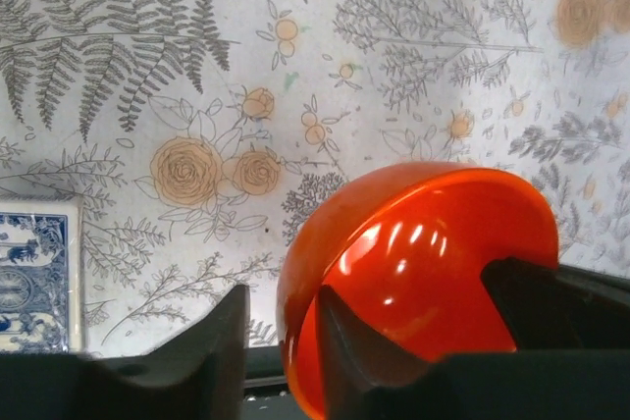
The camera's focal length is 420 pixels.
Does the end effector need a leftward or rightward shift to align with the orange bowl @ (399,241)? right
What's the depth of the orange bowl in this frame? 7.1 inches
